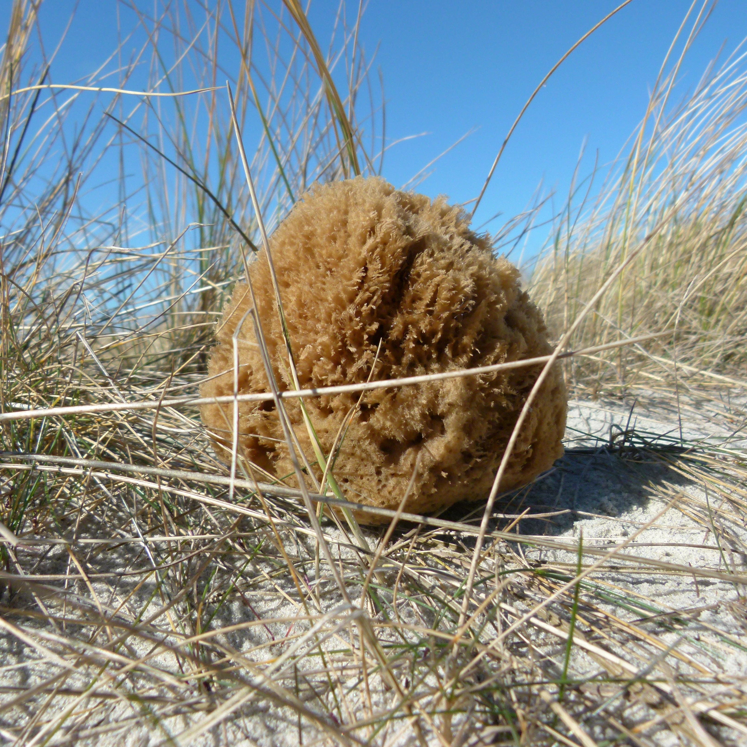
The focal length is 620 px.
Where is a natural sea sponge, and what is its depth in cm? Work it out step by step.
Position in the image: (418, 329)
Opposite edges: (260, 255), (547, 467)
Span in the image = √((547 − 260)² + (467 − 255)²) = 357 px
Actual span ≈ 14.0 cm
Distance = focal length × actual span / span in the image = 620 × 14.0 / 357 = 24.3 cm
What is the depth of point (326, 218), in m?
0.245
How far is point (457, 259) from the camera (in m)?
0.239
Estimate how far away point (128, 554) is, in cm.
25.1
